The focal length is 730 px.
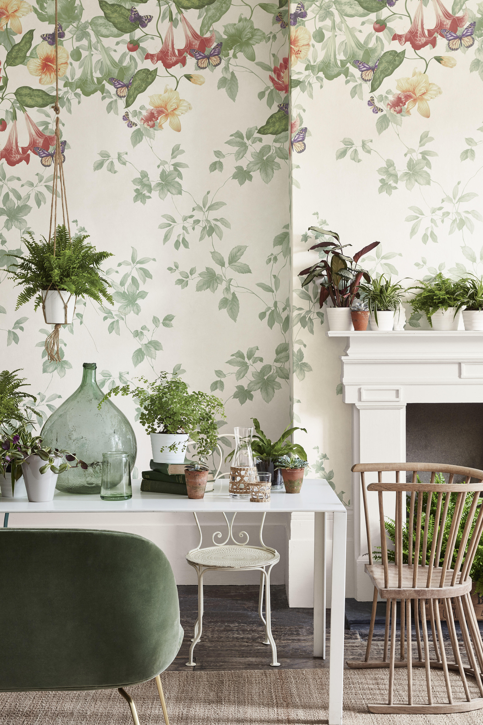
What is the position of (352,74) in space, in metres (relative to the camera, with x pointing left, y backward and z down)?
(-0.53, -3.48, -1.39)

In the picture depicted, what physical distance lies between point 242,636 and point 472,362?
1.59 meters

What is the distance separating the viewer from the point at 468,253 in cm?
348

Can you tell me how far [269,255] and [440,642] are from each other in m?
2.04

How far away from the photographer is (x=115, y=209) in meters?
3.76

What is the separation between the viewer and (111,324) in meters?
3.79

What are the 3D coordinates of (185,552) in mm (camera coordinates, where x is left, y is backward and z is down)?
(286, -3751, 963)

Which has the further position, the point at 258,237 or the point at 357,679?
the point at 258,237

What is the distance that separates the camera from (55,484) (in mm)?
2357

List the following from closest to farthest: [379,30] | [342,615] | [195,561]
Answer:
[342,615] → [195,561] → [379,30]

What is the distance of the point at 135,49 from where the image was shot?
12.2ft

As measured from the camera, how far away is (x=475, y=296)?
3356 millimetres

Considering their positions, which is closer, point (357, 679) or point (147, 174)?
point (357, 679)

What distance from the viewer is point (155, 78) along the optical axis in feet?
12.2

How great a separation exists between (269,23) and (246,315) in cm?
152

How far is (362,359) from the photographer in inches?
134

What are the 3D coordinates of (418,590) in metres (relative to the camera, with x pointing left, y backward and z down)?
(-0.57, -2.38, 0.73)

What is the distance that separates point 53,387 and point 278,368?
1165 millimetres

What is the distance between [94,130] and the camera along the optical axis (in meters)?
3.73

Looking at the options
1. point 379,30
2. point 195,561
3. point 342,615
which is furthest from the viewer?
point 379,30

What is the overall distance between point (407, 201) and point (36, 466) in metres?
2.15

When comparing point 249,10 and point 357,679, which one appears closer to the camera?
point 357,679

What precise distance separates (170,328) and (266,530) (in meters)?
1.15
